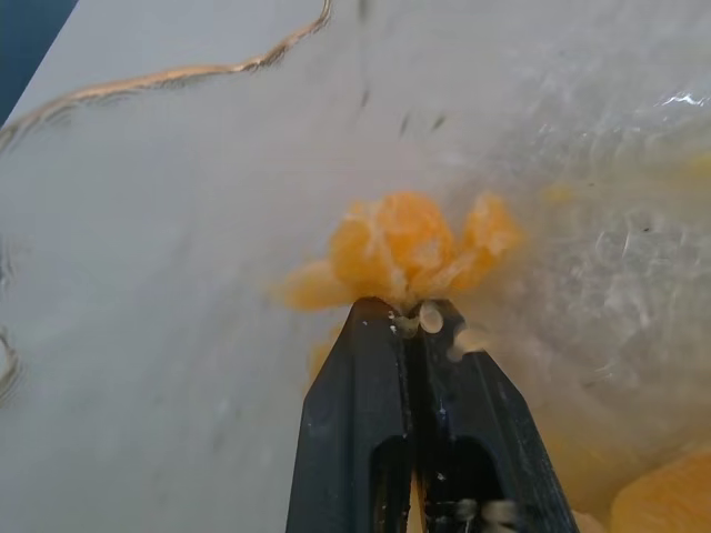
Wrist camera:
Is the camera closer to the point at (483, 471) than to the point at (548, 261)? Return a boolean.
True
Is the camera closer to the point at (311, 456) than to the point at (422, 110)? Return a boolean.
True
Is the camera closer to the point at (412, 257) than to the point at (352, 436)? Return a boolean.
False
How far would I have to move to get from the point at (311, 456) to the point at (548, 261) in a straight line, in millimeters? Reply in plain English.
distance from the point at (311, 456) to the point at (548, 261) is roughly 72 millimeters
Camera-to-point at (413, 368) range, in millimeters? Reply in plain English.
The range from the camera to the point at (413, 368) is 76 millimeters.
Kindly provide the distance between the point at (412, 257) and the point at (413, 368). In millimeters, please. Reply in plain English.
A straight line from the point at (412, 257) to the point at (413, 368) would be 24 millimeters long.
